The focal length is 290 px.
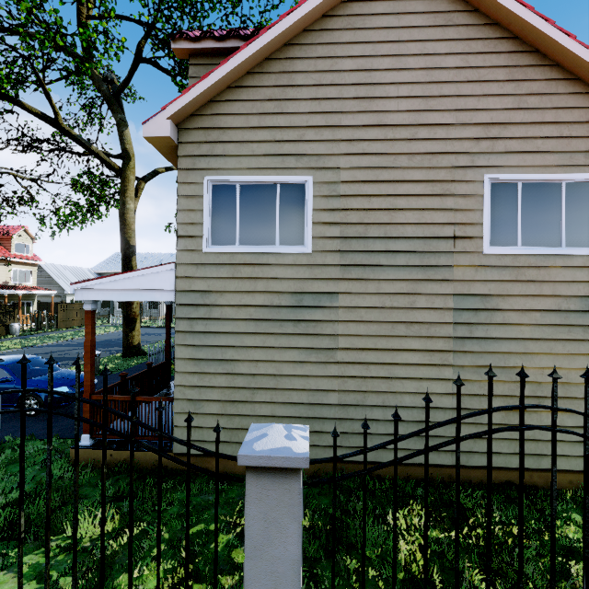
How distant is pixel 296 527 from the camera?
1804 millimetres

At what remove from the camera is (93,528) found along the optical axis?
13.0 feet

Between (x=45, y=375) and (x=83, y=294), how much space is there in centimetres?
519

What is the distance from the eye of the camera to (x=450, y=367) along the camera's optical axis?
5195 millimetres

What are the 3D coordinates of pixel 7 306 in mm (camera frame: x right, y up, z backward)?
(-21735, -942, -22328)

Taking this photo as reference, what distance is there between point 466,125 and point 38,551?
29.5 feet

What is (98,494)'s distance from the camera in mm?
4770

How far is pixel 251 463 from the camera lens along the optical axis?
1778 millimetres

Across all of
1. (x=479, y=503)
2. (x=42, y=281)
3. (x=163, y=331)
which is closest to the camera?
(x=479, y=503)

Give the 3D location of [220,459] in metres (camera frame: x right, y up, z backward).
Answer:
(-1.36, -3.04, -5.42)

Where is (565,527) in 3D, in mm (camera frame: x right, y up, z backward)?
(3904, -3361, -4242)

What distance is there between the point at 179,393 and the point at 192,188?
380 cm

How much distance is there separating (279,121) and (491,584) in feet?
23.7

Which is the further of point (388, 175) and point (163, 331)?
point (163, 331)

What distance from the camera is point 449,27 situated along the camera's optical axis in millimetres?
5223

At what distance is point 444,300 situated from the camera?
205 inches

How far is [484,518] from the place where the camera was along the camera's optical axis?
4.36 m

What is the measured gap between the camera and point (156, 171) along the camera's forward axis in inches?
699

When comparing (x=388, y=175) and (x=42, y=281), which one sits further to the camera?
(x=42, y=281)

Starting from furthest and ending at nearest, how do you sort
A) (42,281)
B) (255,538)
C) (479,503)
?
(42,281) > (479,503) > (255,538)

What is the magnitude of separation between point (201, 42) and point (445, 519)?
925 centimetres

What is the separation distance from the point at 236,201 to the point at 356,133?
2492 millimetres

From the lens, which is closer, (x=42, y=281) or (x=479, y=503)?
(x=479, y=503)
